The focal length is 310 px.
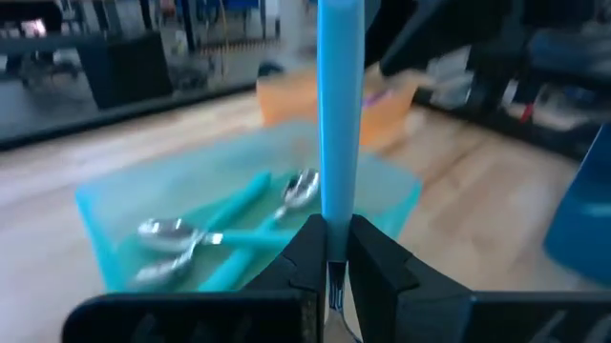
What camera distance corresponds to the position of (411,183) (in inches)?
11.44

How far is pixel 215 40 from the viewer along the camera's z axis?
4048 mm

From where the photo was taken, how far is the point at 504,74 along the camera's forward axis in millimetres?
496

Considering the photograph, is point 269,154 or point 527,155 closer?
point 269,154

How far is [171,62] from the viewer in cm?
340.2

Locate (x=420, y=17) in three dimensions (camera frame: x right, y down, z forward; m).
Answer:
(0.071, -0.100, 0.195)

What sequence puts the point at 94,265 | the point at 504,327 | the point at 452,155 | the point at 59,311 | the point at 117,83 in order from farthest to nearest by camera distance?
the point at 117,83 → the point at 452,155 → the point at 94,265 → the point at 59,311 → the point at 504,327

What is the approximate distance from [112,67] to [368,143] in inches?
92.06

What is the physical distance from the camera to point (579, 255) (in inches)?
11.22

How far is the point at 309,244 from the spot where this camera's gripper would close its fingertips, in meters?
0.030

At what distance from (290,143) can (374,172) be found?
128 millimetres

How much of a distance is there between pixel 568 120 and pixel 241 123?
613 millimetres

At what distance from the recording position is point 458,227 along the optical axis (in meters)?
0.342

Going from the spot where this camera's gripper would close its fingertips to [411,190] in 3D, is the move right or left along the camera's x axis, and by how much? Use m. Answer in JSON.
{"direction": "right", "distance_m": 0.087}

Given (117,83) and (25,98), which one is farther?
(25,98)

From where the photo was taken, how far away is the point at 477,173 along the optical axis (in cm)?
43.2

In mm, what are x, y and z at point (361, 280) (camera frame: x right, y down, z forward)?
(15, 30, 88)

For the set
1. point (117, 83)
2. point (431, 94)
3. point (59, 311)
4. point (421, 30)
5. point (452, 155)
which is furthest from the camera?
point (117, 83)

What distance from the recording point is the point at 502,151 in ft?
1.601

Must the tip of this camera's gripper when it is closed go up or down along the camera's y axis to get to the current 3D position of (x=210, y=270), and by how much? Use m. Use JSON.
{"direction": "down", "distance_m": 0.067}

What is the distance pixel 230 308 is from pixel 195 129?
0.509 m

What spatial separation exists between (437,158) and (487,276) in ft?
0.700

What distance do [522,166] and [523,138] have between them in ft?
0.263

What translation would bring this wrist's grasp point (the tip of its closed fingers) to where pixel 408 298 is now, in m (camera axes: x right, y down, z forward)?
(0.008, 0.004, -0.052)

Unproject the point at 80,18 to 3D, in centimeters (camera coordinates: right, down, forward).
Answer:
(-198.3, -136.5, 266.4)

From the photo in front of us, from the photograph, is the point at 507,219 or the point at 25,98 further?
the point at 25,98

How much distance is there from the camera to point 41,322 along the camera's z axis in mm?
233
